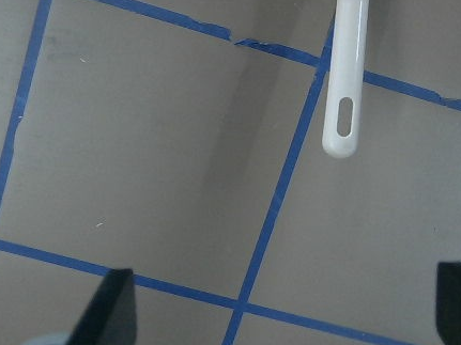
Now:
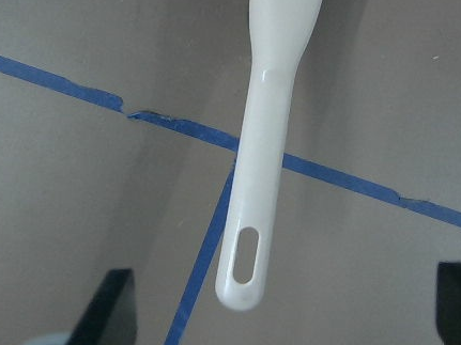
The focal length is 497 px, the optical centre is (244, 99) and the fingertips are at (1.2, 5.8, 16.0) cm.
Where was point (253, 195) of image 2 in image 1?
[347, 76]
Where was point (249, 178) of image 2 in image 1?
[343, 65]
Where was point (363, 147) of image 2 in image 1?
[411, 60]
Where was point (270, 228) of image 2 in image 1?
[358, 100]
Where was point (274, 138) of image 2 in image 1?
[358, 38]
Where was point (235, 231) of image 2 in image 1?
[337, 100]
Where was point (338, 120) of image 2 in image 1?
[392, 39]
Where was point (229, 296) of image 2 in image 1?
[335, 145]
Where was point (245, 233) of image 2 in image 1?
[344, 101]
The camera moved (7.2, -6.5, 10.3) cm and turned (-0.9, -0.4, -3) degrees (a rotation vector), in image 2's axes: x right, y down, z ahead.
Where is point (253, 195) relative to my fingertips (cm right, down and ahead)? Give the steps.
Match in image 1: (347, 76)
Lens distortion: small
With the camera's turn undone = (347, 76) rotated by (0.9, 0.4, 3) degrees = (352, 74)
Shift in y = 74 - 195 = -121 px
Pixels from centre = 74 - 99 = -25 px
Depth = (focal length × move down - pixels from centre × move ahead) / shift = (497 × (-6.5) - (-25) × 10.3) / (-121) = (-3230.5 - (-257.5)) / (-121) = -2973 / (-121) = 24.6 cm
Right of the camera = (x - centre x) × depth / focal length = (253 - 244) × 24.6 / 497 = 0.4 cm
Down from the camera = (y - centre y) × depth / focal length = (195 - 99) × 24.6 / 497 = 4.8 cm
Offset = (right, down, depth) - fingertips = (0.4, 4.8, 24.6) - (1.2, 5.8, 16.0) = (-0.8, -1.0, 8.6) cm
Is that point where the fingertips would close? no
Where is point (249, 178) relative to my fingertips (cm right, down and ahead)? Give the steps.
Match in image 1: (343, 65)
Lens distortion: small
With the camera's turn undone = (343, 65) rotated by (0.9, 0.4, 3) degrees = (349, 62)
Shift in y = 62 - 178 = -116 px
Pixels from centre = 62 - 99 = -37 px
Depth = (focal length × move down - pixels from centre × move ahead) / shift = (497 × (-6.5) - (-37) × 10.3) / (-116) = (-3230.5 - (-381.1)) / (-116) = -2849.4 / (-116) = 24.6 cm
Right of the camera = (x - centre x) × depth / focal length = (249 - 244) × 24.6 / 497 = 0.2 cm
Down from the camera = (y - centre y) × depth / focal length = (178 - 99) × 24.6 / 497 = 3.9 cm
Offset = (right, down, depth) - fingertips = (0.2, 3.9, 24.6) - (1.2, 5.8, 16.0) = (-1.0, -1.9, 8.6) cm
Is that point where the fingertips would close? no
